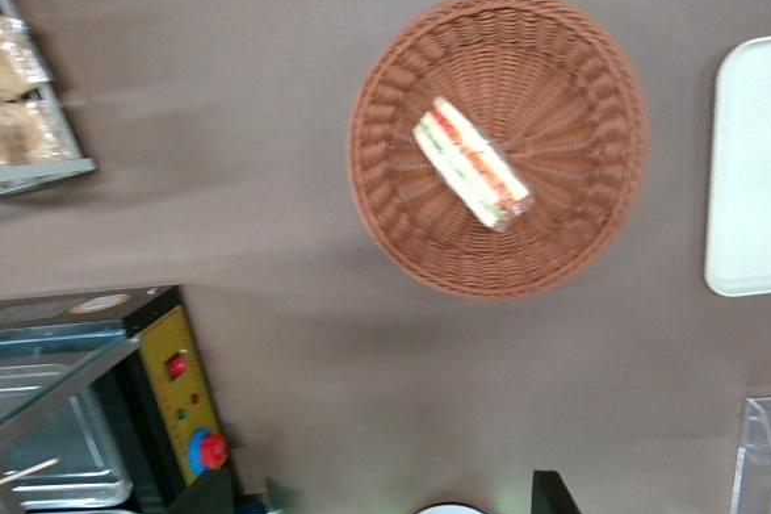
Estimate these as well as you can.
remaining fingertip advance to the sandwich: 32.8 centimetres.
lateral correction for the sandwich: Right.
